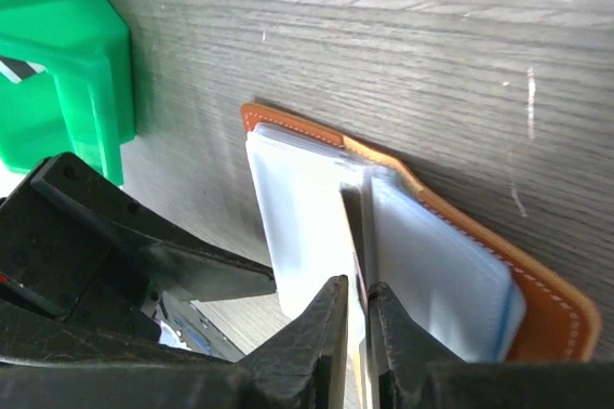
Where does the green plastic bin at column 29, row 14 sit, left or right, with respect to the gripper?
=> Left!
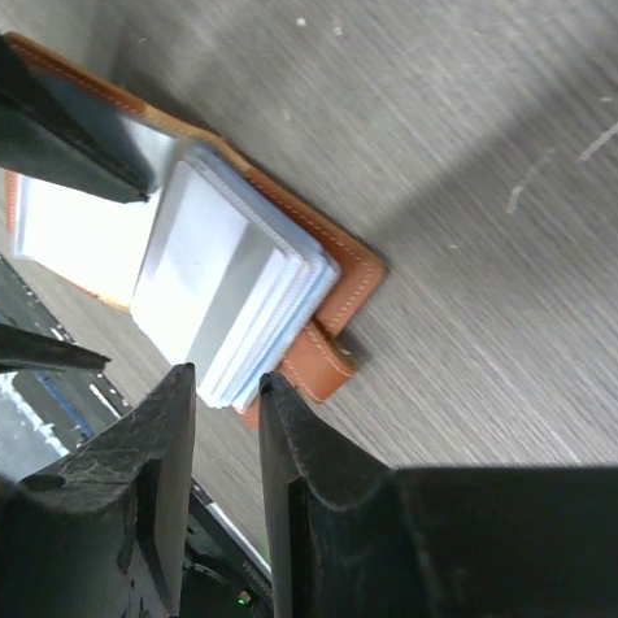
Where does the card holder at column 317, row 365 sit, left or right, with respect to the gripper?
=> Right!
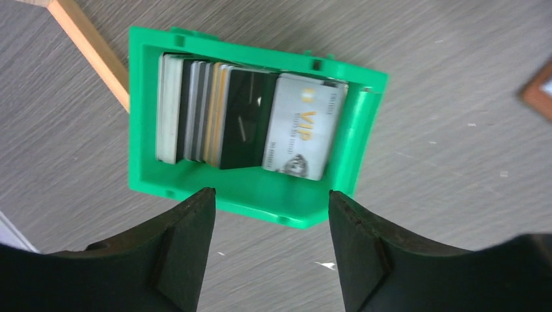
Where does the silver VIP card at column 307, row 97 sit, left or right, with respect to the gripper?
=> Right!
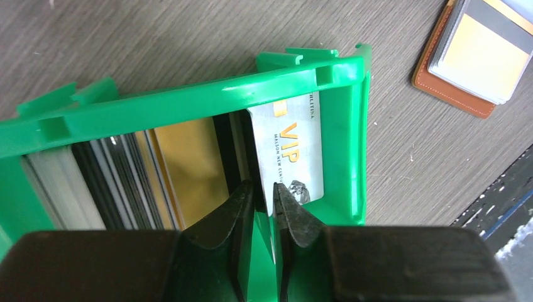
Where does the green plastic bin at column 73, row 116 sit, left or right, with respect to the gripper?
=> Left!
